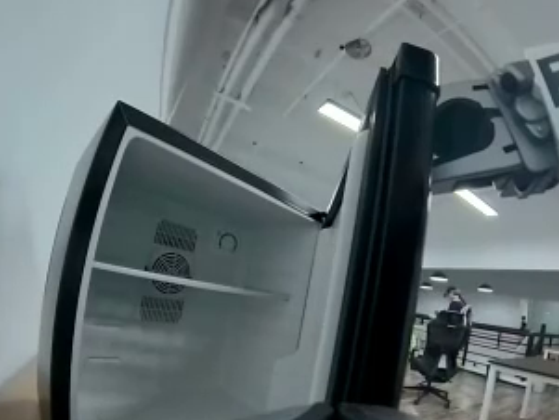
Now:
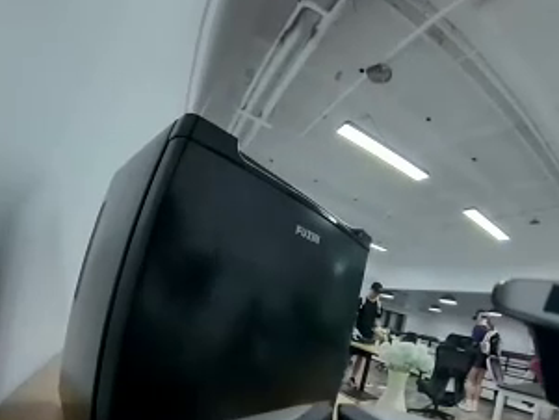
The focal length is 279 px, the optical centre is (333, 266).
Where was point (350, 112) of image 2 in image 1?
[331, 90]
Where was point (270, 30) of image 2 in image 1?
[244, 9]
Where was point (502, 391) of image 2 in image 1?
[494, 365]
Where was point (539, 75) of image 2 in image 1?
[523, 47]
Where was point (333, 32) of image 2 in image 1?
[309, 9]
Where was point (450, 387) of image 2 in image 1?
[442, 364]
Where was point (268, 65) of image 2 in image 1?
[243, 46]
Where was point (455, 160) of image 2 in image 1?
hidden
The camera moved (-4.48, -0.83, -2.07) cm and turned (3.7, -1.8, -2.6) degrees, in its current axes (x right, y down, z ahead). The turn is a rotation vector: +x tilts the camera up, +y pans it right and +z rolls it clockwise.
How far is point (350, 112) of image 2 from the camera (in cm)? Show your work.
Match in image 1: (331, 90)
Lens distortion: too large to triangulate
Estimated depth ≈ 343.1 cm
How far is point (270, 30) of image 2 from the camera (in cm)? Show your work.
Match in image 1: (244, 9)
Lens distortion: too large to triangulate
Estimated depth ≈ 229.5 cm
